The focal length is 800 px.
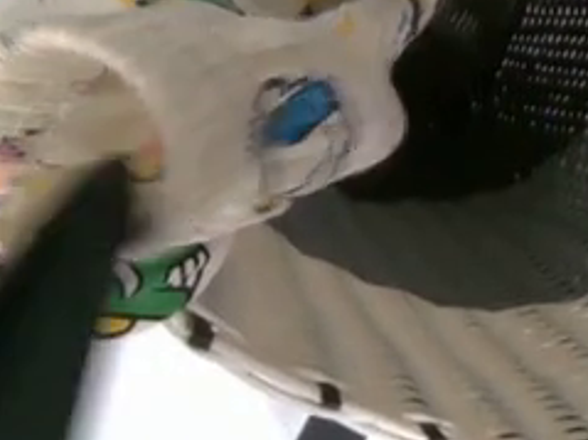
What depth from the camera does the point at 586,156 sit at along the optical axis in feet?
1.882

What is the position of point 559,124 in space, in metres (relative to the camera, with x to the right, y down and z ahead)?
(0.212, -0.077, 0.619)

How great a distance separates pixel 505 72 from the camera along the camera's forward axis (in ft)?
2.283

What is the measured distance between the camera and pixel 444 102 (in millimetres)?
707

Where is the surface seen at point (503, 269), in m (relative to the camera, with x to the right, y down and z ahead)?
(0.124, 0.029, 0.466)

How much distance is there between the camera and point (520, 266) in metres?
0.473

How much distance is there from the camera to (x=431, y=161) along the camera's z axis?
0.668 meters

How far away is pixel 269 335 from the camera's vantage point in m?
0.257

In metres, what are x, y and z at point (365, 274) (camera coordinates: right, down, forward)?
(0.035, 0.026, 0.387)

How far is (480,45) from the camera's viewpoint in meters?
0.707

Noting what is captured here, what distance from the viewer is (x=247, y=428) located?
31.91 inches

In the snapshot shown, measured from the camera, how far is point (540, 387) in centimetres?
32.1
